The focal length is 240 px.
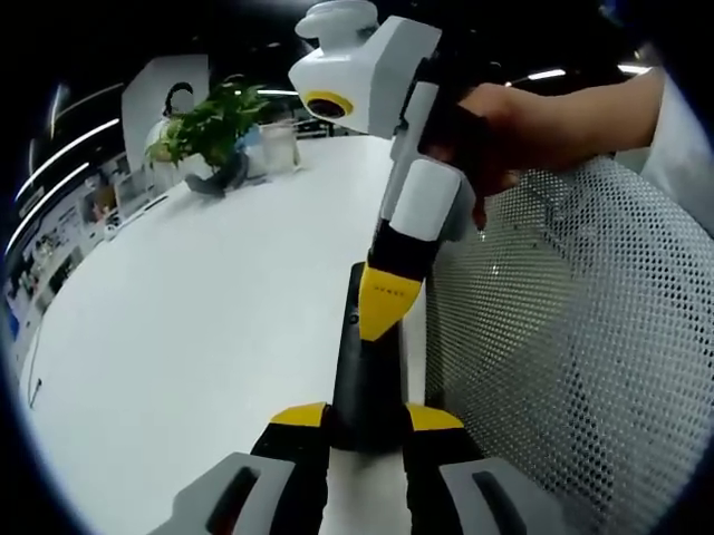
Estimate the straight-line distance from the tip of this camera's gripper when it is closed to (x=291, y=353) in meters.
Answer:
0.061

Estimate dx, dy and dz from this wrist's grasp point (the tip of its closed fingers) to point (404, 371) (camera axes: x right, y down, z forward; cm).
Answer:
(2.6, 0.6, 2.0)

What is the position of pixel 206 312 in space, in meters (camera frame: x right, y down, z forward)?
(-0.154, 0.026, 0.185)

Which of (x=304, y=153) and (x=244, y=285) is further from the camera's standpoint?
(x=304, y=153)

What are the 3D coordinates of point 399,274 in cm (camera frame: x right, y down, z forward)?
(1.4, -0.5, 10.9)

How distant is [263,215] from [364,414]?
13.24 inches

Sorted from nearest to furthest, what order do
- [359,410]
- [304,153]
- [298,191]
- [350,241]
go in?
[359,410] < [350,241] < [298,191] < [304,153]

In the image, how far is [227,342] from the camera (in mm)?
162

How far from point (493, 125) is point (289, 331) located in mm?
186

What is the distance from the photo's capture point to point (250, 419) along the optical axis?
0.383 ft

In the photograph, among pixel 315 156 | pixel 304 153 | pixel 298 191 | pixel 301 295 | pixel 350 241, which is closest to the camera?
pixel 301 295

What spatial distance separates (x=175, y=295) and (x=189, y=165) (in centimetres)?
48.8

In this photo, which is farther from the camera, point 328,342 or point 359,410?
point 328,342

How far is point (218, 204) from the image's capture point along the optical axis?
415mm

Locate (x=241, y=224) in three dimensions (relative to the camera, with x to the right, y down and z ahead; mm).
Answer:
(-199, -94, 321)

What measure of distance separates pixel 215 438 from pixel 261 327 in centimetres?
9.7

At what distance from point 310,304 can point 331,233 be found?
120mm

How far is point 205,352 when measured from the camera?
15.3cm

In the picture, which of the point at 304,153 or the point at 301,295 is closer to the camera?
the point at 301,295

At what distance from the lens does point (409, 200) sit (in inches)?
3.57

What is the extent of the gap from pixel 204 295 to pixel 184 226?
0.270 meters

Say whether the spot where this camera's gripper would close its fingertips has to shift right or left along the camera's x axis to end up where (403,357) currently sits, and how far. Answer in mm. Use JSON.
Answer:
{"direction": "right", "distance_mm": 26}

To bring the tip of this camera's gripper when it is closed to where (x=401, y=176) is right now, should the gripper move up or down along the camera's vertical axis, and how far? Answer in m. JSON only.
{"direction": "up", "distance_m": 0.095}

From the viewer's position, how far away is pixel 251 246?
0.879 feet

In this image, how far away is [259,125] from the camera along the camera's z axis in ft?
1.503

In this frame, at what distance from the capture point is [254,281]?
217 mm

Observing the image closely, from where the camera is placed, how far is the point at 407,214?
0.308 ft
